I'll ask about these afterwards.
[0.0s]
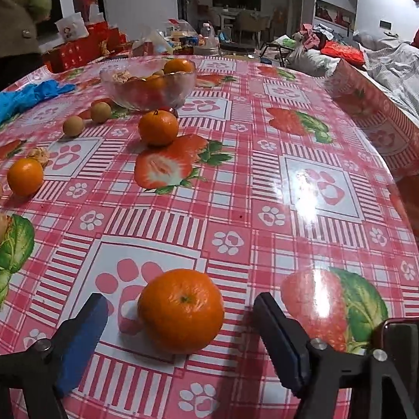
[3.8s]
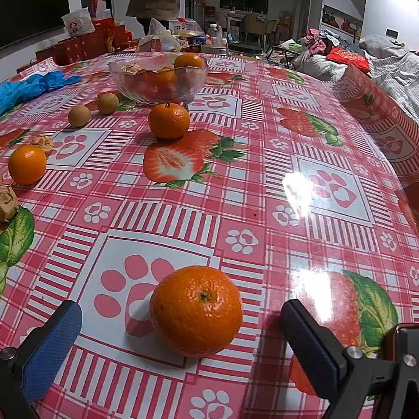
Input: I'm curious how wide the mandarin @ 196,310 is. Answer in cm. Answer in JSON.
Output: {"value_cm": 3.6}
